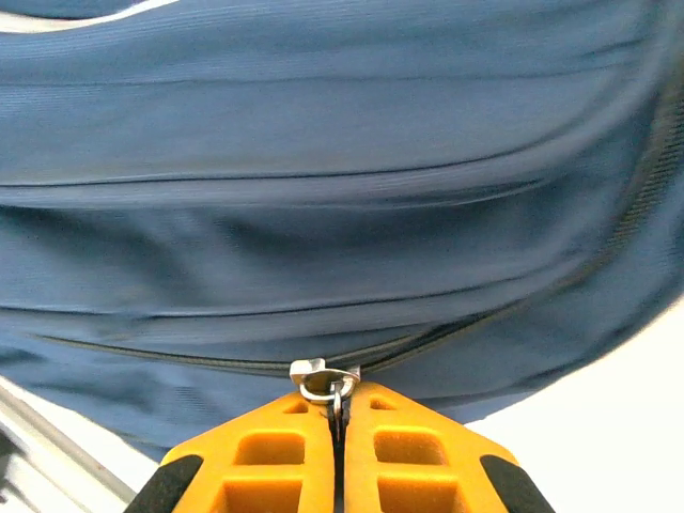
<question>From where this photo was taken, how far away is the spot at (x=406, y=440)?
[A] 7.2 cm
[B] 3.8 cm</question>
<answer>[A]</answer>
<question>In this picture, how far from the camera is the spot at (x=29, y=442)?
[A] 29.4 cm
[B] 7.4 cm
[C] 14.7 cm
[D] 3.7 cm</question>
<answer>[A]</answer>
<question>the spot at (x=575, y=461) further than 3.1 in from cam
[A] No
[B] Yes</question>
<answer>[B]</answer>
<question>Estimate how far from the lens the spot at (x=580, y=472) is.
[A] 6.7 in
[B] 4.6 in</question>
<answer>[A]</answer>
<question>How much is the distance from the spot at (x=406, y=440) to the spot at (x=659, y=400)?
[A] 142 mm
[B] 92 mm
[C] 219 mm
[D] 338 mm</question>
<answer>[A]</answer>
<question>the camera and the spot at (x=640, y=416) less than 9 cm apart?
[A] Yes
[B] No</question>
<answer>[B]</answer>
